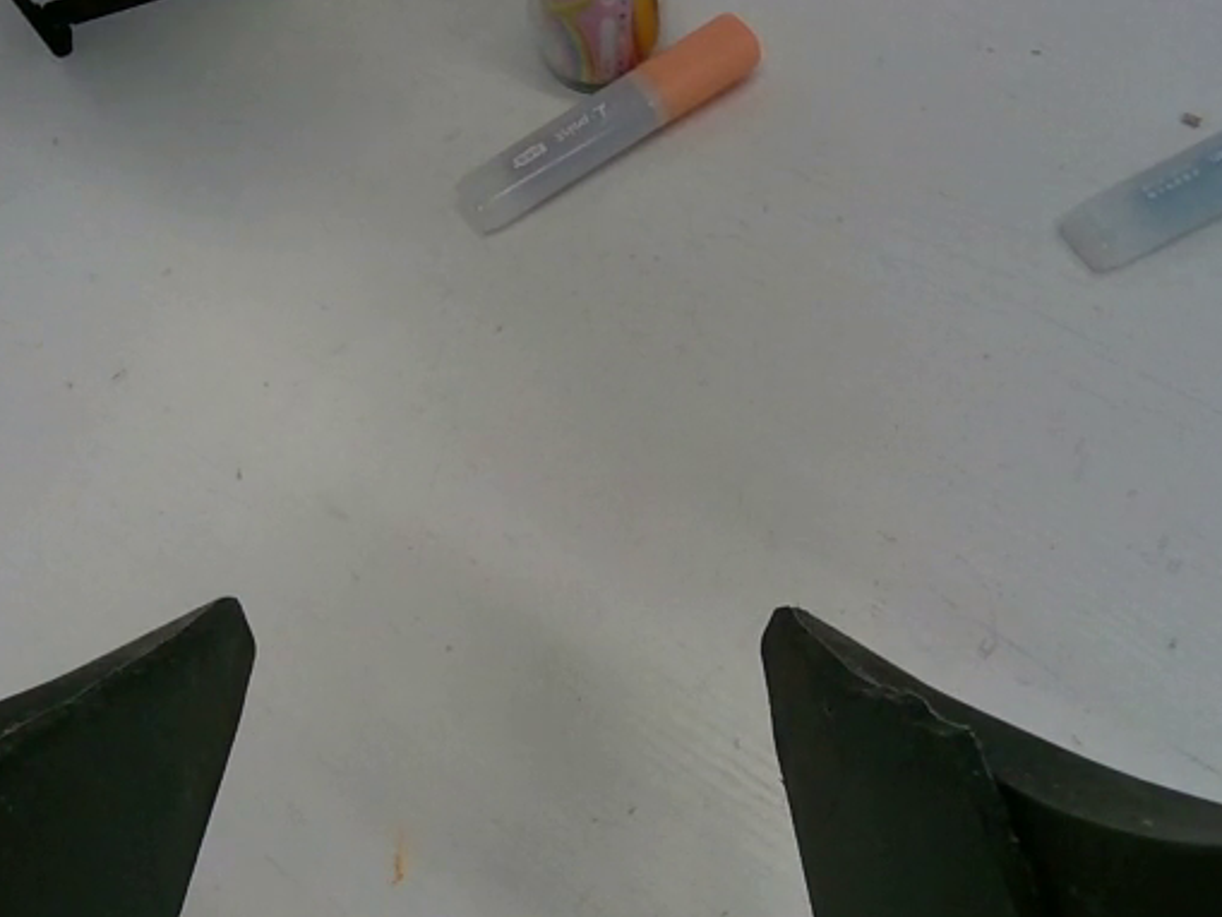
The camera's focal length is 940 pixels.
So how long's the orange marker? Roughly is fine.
12 centimetres
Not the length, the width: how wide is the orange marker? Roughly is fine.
2 centimetres
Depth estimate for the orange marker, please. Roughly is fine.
33 centimetres
